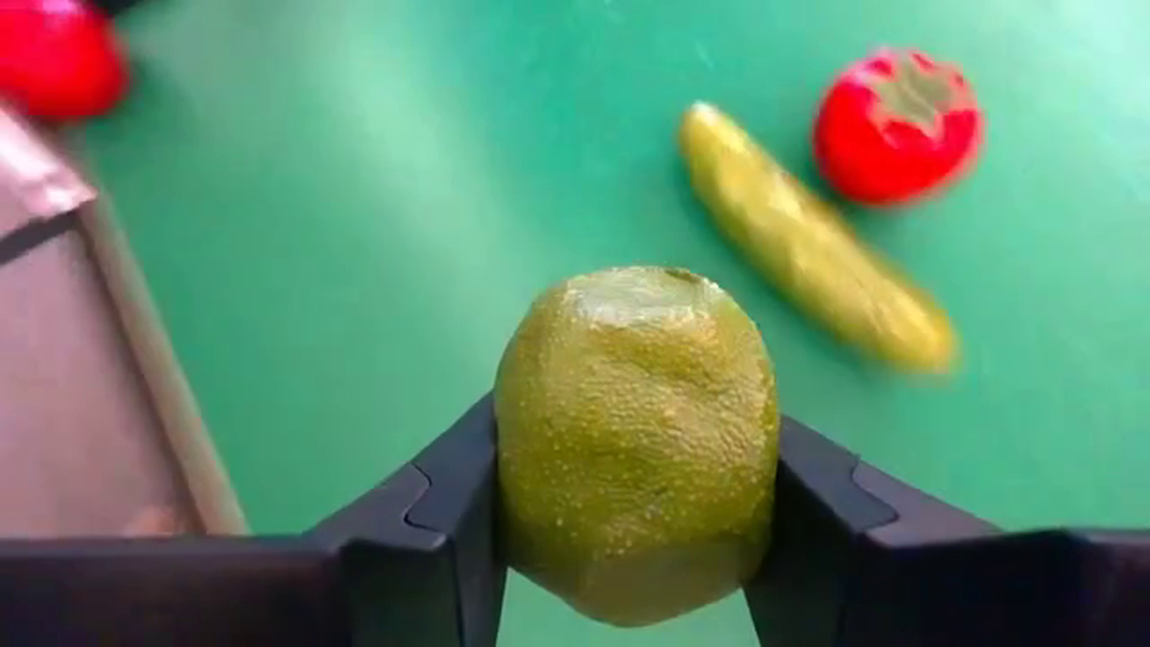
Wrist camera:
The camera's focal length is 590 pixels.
Question: How far does the long green cucumber extend at its longest?
A: 0.32 metres B: 0.04 metres C: 0.08 metres D: 0.17 metres
Answer: D

Question: Can I get the width of the long green cucumber?
A: 0.04 metres B: 0.09 metres C: 0.01 metres D: 0.02 metres
Answer: A

Question: From this vantage point, how far off is the flat green mat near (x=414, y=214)?
A: 0.33 metres B: 0.23 metres
Answer: A

Question: Which is further into the scene, the small red round tomato or the pale wooden strip?
A: the pale wooden strip B: the small red round tomato
Answer: A

Question: what is distance of the long green cucumber to the camera
A: 0.27 metres B: 0.39 metres
Answer: A

Question: Now find how far the small red round tomato near (x=893, y=123) is from the pale wooden strip near (x=153, y=367).
A: 0.19 metres B: 0.85 metres C: 0.40 metres
Answer: C

